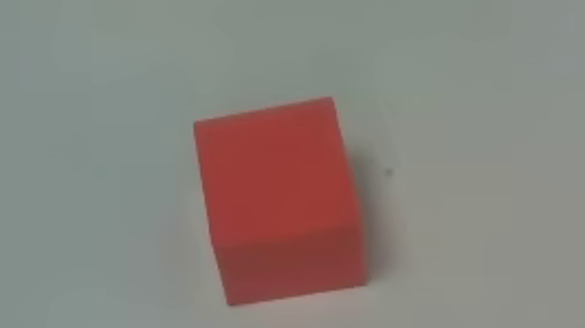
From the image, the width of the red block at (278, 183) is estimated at 4.0 cm.
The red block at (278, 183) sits 36.8 cm from the camera.
